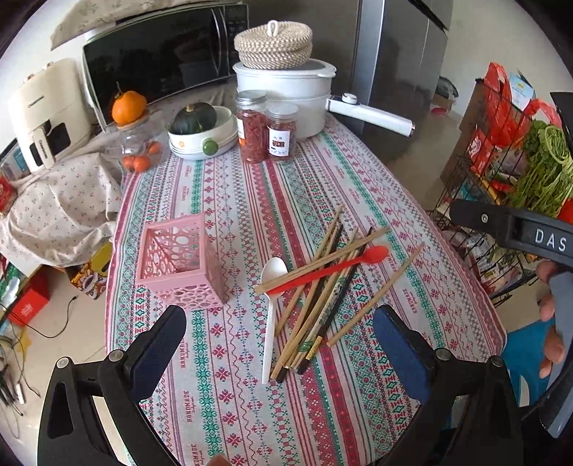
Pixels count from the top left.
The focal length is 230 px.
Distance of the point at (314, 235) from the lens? 14 inches
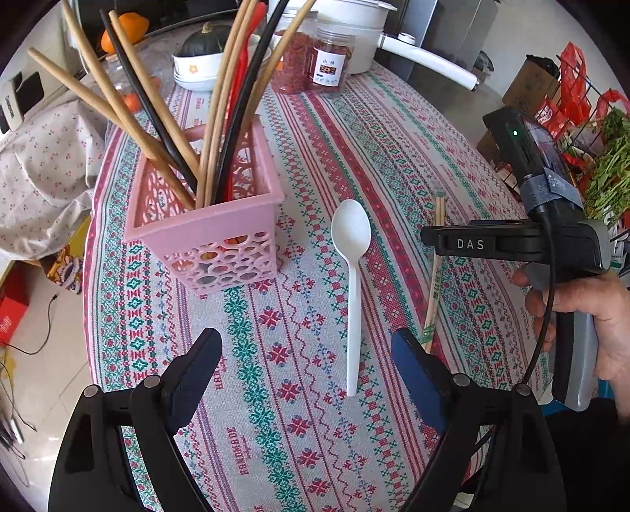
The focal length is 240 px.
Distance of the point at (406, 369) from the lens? 4 inches
